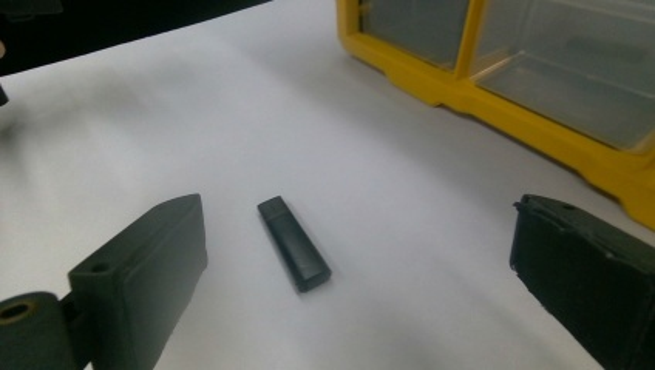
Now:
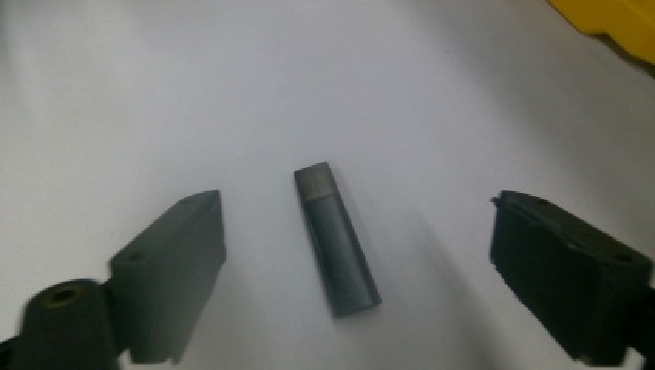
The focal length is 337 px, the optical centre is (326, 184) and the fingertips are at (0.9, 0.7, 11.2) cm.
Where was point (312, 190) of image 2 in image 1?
[271, 213]
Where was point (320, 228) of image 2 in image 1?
[279, 237]
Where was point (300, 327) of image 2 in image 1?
[274, 308]
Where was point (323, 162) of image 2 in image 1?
[277, 196]
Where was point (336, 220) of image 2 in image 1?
[291, 227]
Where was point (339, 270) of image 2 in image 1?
[297, 257]
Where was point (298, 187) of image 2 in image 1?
[261, 214]
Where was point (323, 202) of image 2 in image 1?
[280, 219]
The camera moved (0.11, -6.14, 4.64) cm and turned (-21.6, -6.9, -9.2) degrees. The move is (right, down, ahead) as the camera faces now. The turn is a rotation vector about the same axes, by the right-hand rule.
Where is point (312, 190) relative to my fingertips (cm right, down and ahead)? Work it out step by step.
Same point in image 1: (271, 213)
Lens distortion: small
With the camera's turn undone = (271, 213) rotated by (21.6, 6.9, 9.2) degrees = (317, 78)
Shift in y = 78 − 190 = -112 px
Pixels from centre = 78 − 184 = -106 px
Depth = (focal length × move down − pixels from centre × move ahead) ÷ shift = (337 × (-6.14) − (-106) × 4.64) ÷ (-112) = (-2069.18 − (-491.84)) ÷ (-112) = -1577.34 ÷ (-112) = 14.1 cm
Right of the camera = (x − centre x) × depth ÷ focal length = (312 − 326) × 14.1 ÷ 337 = -0.6 cm
Down from the camera = (y − centre y) × depth ÷ focal length = (190 − 184) × 14.1 ÷ 337 = 0.3 cm
Offset = (right, down, depth) − fingertips = (-0.6, 0.3, 14.1) − (0.9, 0.7, 11.2) = (-1.5, -0.4, 2.9) cm
Between the fingers? no
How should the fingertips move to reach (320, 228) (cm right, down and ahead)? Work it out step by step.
Same point in image 1: (279, 237)
Lens distortion: small
With the camera's turn undone = (279, 237) rotated by (21.6, 6.9, 9.2) degrees = (322, 104)
Shift in y = 104 − 228 = -124 px
Pixels from centre = 104 − 184 = -80 px
Depth = (focal length × move down − pixels from centre × move ahead) ÷ shift = (337 × (-6.14) − (-80) × 4.64) ÷ (-124) = (-2069.18 − (-371.2)) ÷ (-124) = -1697.98 ÷ (-124) = 13.7 cm
Right of the camera = (x − centre x) × depth ÷ focal length = (320 − 326) × 13.7 ÷ 337 = -0.2 cm
Down from the camera = (y − centre y) × depth ÷ focal length = (228 − 184) × 13.7 ÷ 337 = 1.8 cm
Offset = (right, down, depth) − fingertips = (-0.2, 1.8, 13.7) − (0.9, 0.7, 11.2) = (-1.1, 1.1, 2.5) cm
Between the fingers? no
